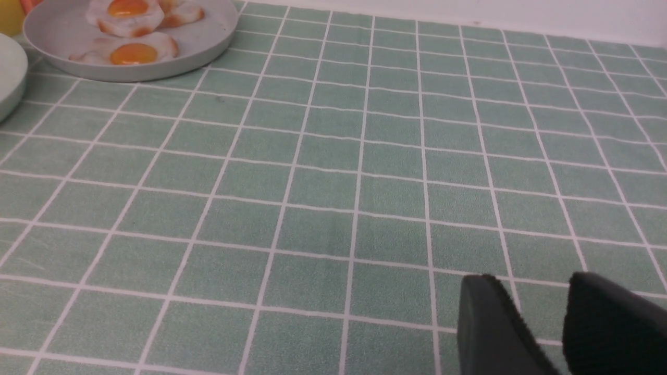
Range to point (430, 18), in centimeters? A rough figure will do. 55 centimeters
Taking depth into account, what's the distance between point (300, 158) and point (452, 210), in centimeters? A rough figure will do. 12 centimeters
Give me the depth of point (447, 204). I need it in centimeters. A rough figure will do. 33 centimeters
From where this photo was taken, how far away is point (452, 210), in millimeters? 324 millimeters
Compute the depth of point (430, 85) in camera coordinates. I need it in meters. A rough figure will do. 0.44 meters
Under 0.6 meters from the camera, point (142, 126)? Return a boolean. true
